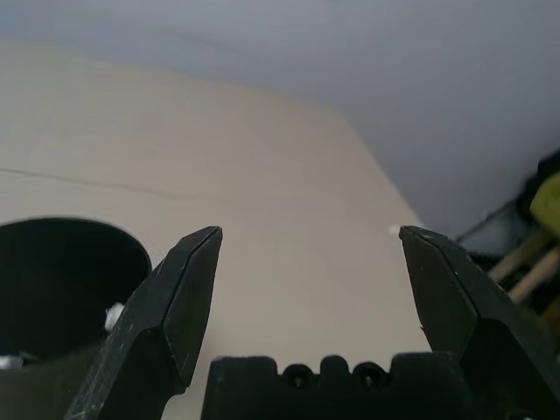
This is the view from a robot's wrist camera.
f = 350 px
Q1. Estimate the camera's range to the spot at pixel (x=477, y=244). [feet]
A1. 6.1 feet, roughly.

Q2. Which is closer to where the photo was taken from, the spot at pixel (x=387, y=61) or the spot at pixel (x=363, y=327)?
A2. The spot at pixel (x=363, y=327) sits closer.

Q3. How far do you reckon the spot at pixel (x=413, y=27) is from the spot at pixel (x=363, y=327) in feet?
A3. approx 4.4 feet

